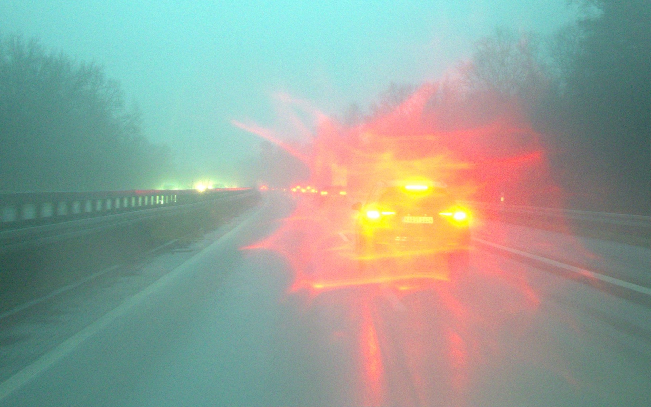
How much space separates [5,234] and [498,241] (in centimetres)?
740

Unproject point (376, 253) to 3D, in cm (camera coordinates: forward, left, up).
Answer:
(1799, -82, -84)

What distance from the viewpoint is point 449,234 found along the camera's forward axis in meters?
18.0

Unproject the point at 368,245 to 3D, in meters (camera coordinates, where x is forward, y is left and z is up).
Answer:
(17.80, -0.68, -0.70)

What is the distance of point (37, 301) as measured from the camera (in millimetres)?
13938

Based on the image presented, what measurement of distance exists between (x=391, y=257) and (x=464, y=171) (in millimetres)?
1740

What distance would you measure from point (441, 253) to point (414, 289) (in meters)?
0.70

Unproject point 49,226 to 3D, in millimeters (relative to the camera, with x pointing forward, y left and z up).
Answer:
(19440, 4581, -456)

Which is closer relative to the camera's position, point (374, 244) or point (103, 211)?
point (374, 244)

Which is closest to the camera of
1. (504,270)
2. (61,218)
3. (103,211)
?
(504,270)

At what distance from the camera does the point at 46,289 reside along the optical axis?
14.8 m

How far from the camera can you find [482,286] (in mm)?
17924

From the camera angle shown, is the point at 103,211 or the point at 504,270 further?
the point at 103,211

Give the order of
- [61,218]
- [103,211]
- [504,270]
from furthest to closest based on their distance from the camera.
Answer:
1. [103,211]
2. [61,218]
3. [504,270]

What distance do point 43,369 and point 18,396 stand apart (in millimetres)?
1104

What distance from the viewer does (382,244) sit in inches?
708

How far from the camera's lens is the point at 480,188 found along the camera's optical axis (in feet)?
58.9

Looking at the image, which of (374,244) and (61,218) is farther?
(61,218)

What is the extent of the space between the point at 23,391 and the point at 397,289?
31.8ft

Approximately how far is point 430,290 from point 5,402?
10.3 metres

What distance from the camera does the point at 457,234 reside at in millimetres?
17922

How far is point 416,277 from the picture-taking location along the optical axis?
1791 cm

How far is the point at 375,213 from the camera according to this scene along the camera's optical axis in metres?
18.0
